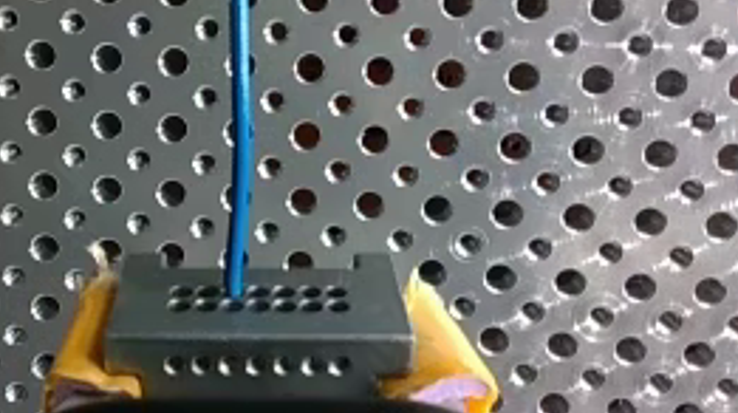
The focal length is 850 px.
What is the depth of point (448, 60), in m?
0.244
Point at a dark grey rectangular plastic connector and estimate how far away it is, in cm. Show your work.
Pixel: (303, 340)
Endpoints: (108, 326), (408, 326)
Size in the image = 408 - 108 = 300 px
Actual size ~ 3.9 cm
Distance = focal length * actual size / size in the image = 850 * 3.9 / 300 = 11.1 cm
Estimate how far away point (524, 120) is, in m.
0.245
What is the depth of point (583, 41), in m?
0.239
